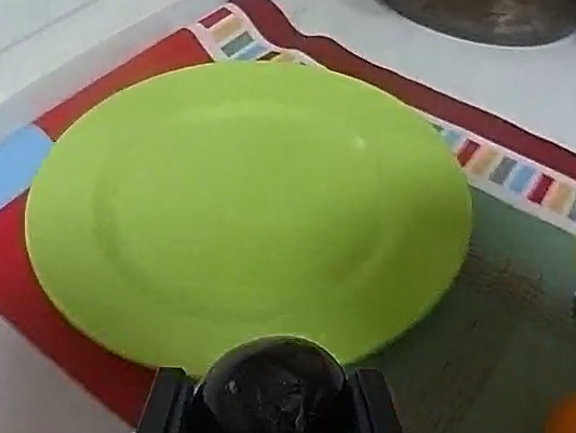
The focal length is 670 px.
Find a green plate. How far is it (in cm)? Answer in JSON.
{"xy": [212, 209], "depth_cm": 33.9}
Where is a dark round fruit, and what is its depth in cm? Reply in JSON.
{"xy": [266, 423], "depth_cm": 10.3}
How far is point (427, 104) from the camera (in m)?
0.412
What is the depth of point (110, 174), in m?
0.349
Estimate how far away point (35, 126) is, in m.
0.366
